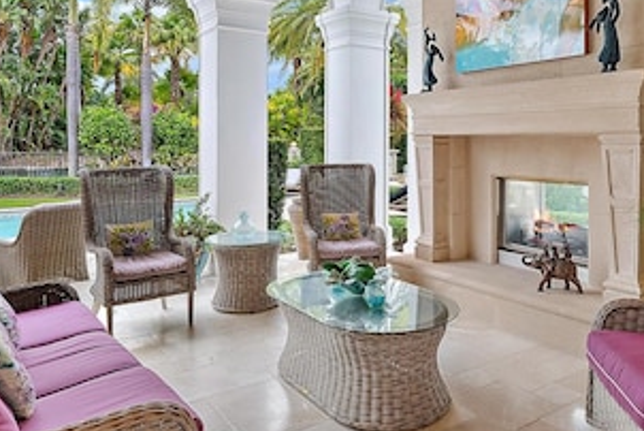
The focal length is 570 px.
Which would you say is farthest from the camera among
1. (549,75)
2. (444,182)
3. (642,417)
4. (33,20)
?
(33,20)

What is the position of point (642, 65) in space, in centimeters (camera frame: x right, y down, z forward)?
(190, -89, 309)

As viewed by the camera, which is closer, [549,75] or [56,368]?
[56,368]

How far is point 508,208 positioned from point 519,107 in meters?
1.00

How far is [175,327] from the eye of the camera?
163 inches

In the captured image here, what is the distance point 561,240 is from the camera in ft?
13.1

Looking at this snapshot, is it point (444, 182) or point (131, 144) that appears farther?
point (131, 144)

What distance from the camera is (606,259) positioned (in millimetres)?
3541

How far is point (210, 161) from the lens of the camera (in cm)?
558

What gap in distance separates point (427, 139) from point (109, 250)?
8.05ft

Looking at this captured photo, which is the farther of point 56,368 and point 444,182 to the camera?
point 444,182

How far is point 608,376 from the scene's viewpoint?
2.15 metres

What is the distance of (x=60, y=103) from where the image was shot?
1371cm

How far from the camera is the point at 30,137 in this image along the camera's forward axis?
13.7 metres

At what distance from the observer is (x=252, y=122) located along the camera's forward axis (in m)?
5.61

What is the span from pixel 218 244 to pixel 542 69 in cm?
265

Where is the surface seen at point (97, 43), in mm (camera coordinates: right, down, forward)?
(-4817, -3830, 12645)

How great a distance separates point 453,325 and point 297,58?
9116 mm

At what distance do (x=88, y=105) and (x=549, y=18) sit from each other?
481 inches

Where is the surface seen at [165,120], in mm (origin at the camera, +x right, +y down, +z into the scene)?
(-3500, -2273, 13353)

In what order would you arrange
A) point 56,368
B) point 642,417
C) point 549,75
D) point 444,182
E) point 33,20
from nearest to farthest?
point 642,417 < point 56,368 < point 549,75 < point 444,182 < point 33,20

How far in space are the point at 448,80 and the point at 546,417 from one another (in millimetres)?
2725

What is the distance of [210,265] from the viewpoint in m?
5.67
